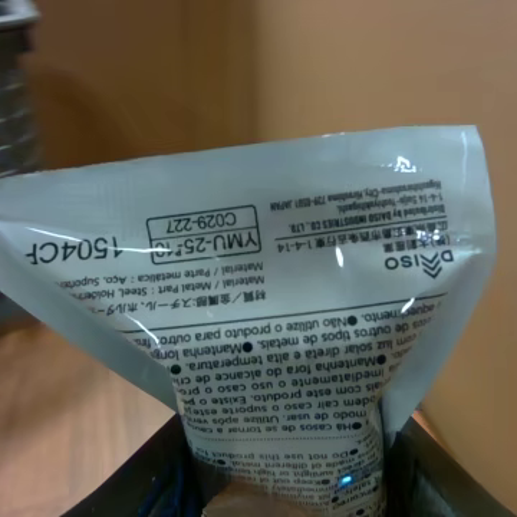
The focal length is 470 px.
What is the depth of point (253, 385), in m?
0.07
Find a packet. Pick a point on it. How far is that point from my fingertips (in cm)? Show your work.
Where the fingertips would meet: pixel (293, 428), depth ≈ 9.5 cm
Packet: pixel (262, 273), depth ≈ 6.6 cm
Forward = object depth − fingertip depth = 6.6 − 9.5 = -2.9 cm
Right of the fingertips ≈ -0.4 cm
Down from the fingertips ≈ -3.3 cm
Total distance = √(forward² + right² + down²) = √((-2.9)² + (-0.4)² + (-3.3)²) = 4.4 cm
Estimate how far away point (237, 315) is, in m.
0.07
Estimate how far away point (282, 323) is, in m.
0.07
